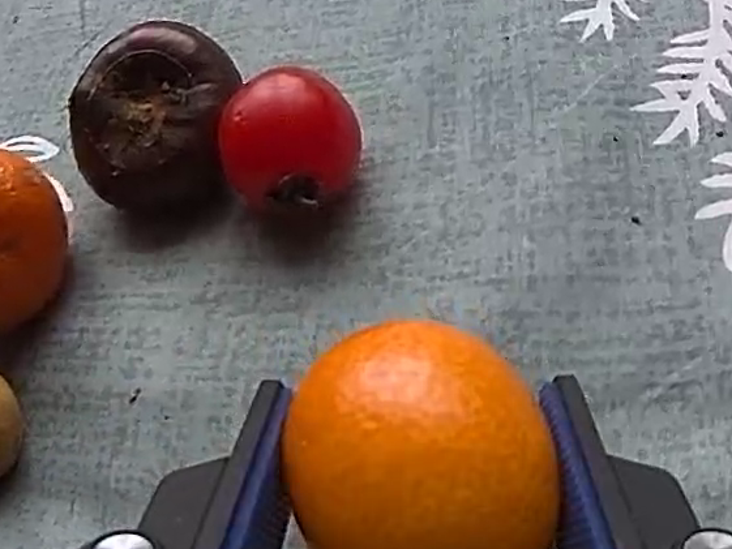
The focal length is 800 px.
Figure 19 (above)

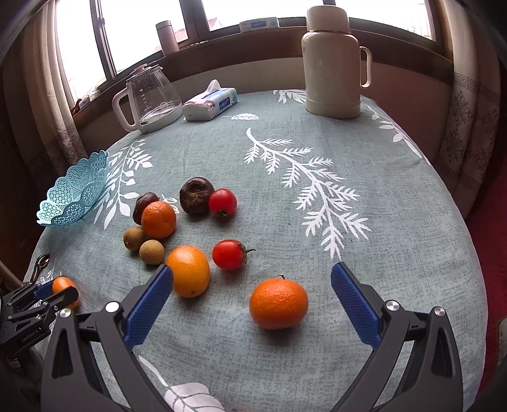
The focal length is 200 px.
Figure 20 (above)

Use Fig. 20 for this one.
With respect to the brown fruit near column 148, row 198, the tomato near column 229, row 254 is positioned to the right in the frame.
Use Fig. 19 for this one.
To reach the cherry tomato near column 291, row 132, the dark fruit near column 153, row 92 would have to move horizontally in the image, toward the right.
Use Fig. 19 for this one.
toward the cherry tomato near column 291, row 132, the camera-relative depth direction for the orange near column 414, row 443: farther
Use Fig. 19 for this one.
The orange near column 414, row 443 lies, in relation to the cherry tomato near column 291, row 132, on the right side of it in the image.
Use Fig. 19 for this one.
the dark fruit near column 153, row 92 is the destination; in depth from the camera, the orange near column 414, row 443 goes farther
